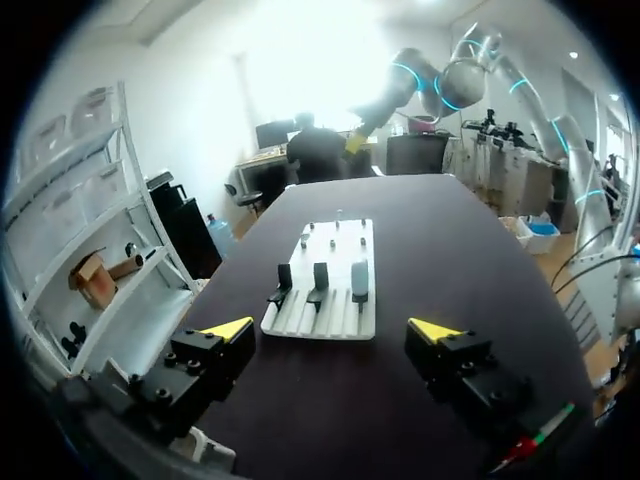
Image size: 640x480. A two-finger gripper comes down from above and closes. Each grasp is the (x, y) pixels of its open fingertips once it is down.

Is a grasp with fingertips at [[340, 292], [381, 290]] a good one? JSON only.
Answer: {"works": true}

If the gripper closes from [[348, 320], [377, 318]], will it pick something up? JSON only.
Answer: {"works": false, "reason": "misses"}

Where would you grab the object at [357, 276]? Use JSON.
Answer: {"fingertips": [[344, 288], [377, 286]]}

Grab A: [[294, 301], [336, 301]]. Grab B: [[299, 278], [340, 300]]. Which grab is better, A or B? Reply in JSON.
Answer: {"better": "A", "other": "slips"}

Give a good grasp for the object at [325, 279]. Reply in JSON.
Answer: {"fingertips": [[307, 281], [337, 284]]}

